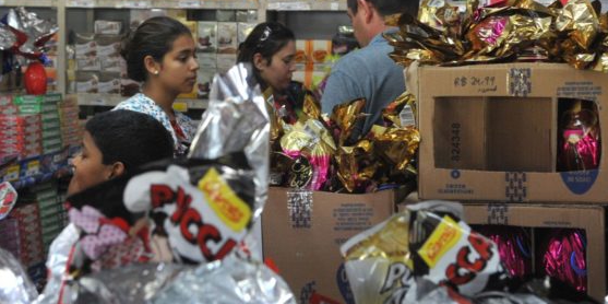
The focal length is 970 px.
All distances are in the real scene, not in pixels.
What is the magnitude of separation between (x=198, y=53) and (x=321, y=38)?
75 cm

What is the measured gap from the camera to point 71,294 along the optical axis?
1.16m

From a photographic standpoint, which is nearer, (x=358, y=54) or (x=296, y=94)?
(x=358, y=54)

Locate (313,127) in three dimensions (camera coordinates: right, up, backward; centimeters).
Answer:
(2, 5, -209)

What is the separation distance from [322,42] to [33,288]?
12.5ft

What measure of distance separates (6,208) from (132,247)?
2.77 m

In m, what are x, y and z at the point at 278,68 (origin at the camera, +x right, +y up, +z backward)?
(-0.11, 0.36, -4.21)

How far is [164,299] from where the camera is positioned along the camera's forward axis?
114cm

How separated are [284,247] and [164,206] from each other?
878mm

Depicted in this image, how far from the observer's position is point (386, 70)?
9.52 feet

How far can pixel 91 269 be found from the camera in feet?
3.85

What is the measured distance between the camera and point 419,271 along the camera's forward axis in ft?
4.12

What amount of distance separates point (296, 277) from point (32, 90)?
9.78ft

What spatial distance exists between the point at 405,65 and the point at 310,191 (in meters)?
0.36

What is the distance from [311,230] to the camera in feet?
6.49

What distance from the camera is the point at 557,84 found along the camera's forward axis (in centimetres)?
189

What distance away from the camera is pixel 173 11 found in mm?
5338

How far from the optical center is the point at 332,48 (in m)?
5.01

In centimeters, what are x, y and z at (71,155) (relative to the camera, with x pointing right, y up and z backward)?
(-117, -2, -484)

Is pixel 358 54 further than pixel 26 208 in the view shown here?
No

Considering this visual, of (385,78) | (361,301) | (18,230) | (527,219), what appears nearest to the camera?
(361,301)

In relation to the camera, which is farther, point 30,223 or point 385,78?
point 30,223

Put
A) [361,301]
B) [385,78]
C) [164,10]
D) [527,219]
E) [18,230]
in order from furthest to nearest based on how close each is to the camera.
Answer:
[164,10]
[18,230]
[385,78]
[527,219]
[361,301]
